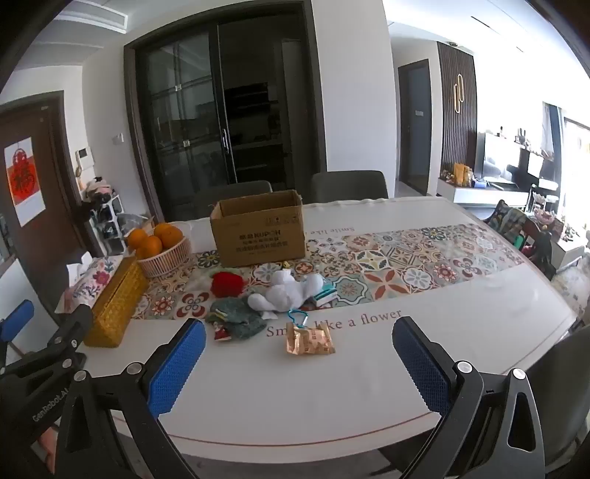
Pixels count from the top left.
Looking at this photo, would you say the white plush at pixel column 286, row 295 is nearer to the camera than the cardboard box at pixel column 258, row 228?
yes
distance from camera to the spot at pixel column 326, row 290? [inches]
about 18.6 inches
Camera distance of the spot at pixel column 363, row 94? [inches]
about 53.3 inches
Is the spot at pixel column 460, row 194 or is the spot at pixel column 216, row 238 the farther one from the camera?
the spot at pixel column 460, row 194
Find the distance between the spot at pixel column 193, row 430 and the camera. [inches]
about 9.8 inches
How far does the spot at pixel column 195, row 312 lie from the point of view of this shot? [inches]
about 18.9 inches
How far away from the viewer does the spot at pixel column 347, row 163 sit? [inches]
about 65.2 inches
